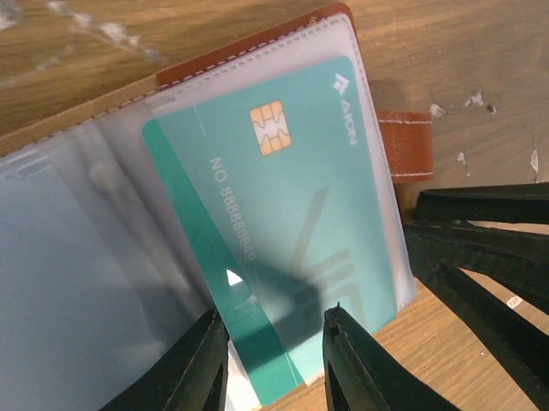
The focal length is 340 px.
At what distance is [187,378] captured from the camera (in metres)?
0.06

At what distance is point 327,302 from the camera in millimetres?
98

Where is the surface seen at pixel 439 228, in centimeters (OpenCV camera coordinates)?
(5.2, 0.6, 10.5)

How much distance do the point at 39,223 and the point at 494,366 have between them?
0.23 m

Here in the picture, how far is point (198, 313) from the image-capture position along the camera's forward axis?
8.7 cm

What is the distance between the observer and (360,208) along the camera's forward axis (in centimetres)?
9.5

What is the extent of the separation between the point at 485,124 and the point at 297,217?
10.6 centimetres

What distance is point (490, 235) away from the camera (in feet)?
0.31

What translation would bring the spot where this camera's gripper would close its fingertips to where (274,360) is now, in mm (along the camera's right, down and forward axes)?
(-1, 9, 0)

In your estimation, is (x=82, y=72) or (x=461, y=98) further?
(x=461, y=98)

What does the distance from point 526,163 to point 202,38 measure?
0.16 m

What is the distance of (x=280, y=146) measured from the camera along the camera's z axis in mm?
80

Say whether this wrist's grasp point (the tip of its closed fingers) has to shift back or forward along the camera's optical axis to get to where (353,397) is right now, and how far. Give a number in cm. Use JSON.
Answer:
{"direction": "back", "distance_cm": 2.7}

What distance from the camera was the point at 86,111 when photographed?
69mm

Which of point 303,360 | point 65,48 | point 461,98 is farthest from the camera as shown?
point 461,98

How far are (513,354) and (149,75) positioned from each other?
128 millimetres

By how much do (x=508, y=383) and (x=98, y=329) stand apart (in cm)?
23.9

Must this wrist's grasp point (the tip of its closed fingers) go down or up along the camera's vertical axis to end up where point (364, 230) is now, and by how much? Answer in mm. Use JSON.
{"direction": "up", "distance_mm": 28}

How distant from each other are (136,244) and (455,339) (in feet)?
0.53

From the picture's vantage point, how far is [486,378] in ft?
0.63

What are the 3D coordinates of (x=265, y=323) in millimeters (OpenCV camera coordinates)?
(-2, 31, 90)

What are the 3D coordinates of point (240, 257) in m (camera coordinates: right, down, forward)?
(-0.008, 0.012, 0.082)

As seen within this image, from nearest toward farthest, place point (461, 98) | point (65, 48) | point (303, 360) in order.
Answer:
point (65, 48), point (303, 360), point (461, 98)

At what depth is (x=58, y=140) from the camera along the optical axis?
0.07 meters

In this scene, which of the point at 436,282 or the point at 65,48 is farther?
the point at 436,282

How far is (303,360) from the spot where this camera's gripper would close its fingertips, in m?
0.01

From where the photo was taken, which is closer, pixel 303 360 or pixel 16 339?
pixel 16 339
